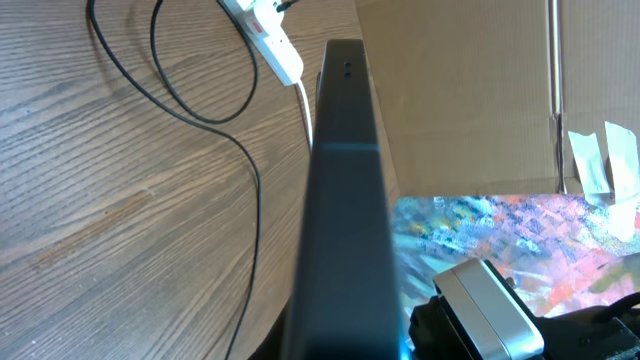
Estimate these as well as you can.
Operator: Which of the point at (x=580, y=54) and the socket at (x=262, y=30) is at the front, depth-wise?
Robot: the socket at (x=262, y=30)
Operator: camera to the point at (x=599, y=233) distance pls
Roughly is fine. Don't use digits.
Robot: ninety centimetres
Operator: camera to the point at (x=131, y=278) distance pls
Roughly is fine. Don't use digits.
Robot: thirty-six centimetres
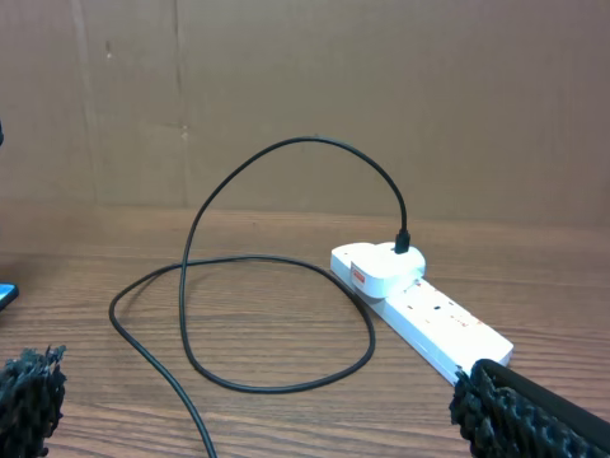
Operator: Which of the socket at (x=444, y=317) and the point at (x=285, y=149) is at the front, depth-wise?
Robot: the socket at (x=444, y=317)
Operator: camera to the point at (x=111, y=162) distance pls
Roughly is fine. Don't use digits.
Robot: sixty-one centimetres
Operator: camera to the point at (x=31, y=283) distance pls
Roughly is fine. Don't use digits.
Robot: forty-three centimetres
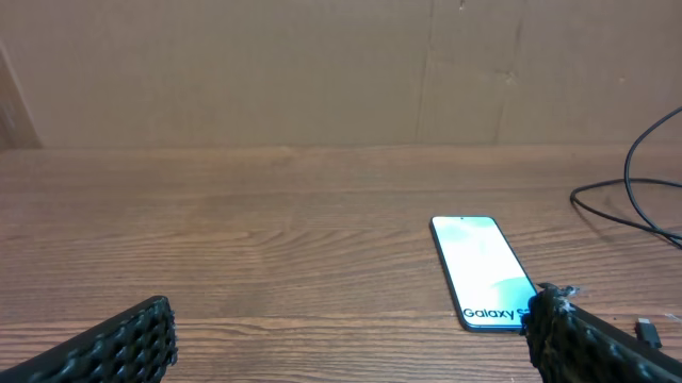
Operator: camera to the plain brown cardboard wall at (x=268, y=75) distance pls
Roughly is fine. Don't use digits.
Robot: fifty-six centimetres
Operator: camera to the point at (x=158, y=50) distance pls
Roughly is fine. Don't use digits.
Robot: fifty-four centimetres
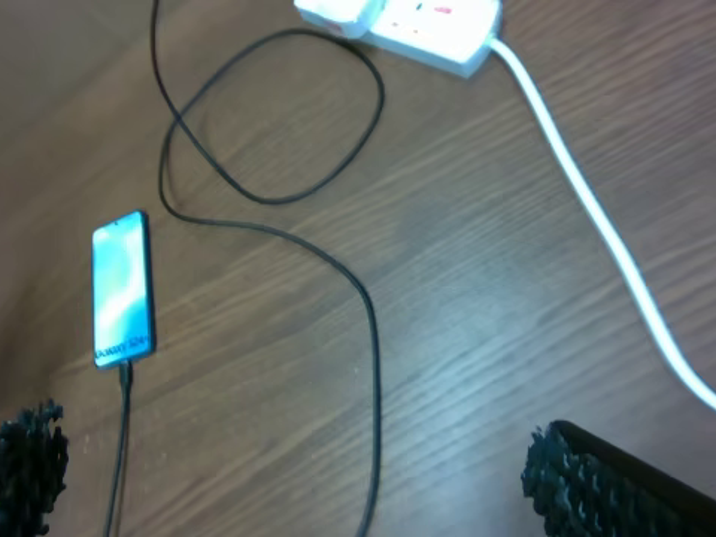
Operator: camera to the point at (x=589, y=348) distance pls
Roughly is fine. Don't use digits.
Robot: thirty-four centimetres
Operator: camera to the point at (x=214, y=41) distance pls
Roughly is fine. Don't use digits.
Robot: fifty-five centimetres
